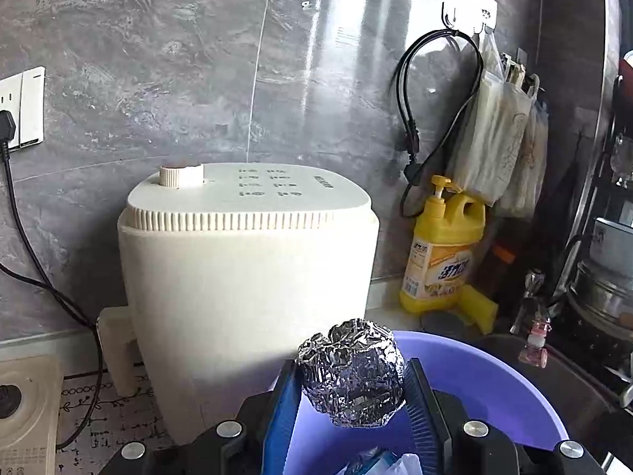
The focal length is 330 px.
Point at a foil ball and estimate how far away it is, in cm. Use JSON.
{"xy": [351, 380], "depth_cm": 10.9}
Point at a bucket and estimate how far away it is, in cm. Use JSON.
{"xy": [522, 403], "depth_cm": 20.9}
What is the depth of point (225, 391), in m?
0.23
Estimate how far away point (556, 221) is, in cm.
56.5
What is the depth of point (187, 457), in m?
0.07
